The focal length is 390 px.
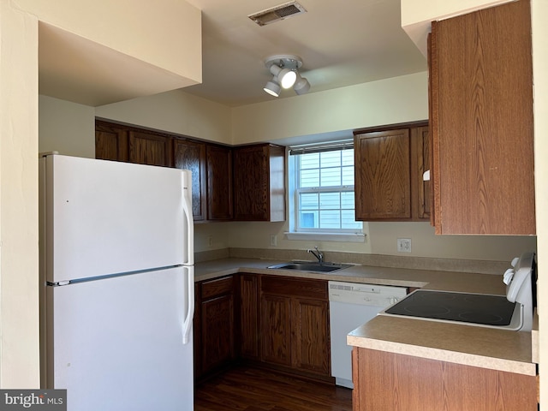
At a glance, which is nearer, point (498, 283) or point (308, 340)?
point (498, 283)

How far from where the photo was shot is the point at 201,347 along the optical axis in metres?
3.12

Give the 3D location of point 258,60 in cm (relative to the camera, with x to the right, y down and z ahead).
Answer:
(-11, -97, 264)

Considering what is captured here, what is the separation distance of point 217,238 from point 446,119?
3.07 meters

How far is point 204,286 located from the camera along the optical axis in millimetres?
3145

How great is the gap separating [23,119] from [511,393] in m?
1.91

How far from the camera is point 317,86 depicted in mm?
3260

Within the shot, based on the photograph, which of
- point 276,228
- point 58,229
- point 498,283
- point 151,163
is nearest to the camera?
point 58,229

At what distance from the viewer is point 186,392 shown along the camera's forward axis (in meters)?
2.14

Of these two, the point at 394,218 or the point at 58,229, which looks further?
the point at 394,218

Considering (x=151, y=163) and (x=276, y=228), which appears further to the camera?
(x=276, y=228)

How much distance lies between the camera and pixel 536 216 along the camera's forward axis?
1.22 meters

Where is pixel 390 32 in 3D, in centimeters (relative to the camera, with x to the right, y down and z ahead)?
(68, -100, 228)

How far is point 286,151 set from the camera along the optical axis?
402 cm

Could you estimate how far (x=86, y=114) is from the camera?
8.19ft

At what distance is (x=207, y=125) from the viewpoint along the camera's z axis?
3570 mm

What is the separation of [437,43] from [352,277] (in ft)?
6.22

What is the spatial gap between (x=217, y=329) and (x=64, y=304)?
1.87m

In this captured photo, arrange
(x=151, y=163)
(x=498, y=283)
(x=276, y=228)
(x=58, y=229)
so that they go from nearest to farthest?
(x=58, y=229), (x=498, y=283), (x=151, y=163), (x=276, y=228)

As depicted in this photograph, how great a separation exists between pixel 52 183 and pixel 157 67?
0.70 meters

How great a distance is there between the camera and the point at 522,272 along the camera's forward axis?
1577 mm

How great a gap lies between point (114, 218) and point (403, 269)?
93.9 inches

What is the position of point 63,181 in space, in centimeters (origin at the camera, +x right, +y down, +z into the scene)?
(-84, -10, 157)
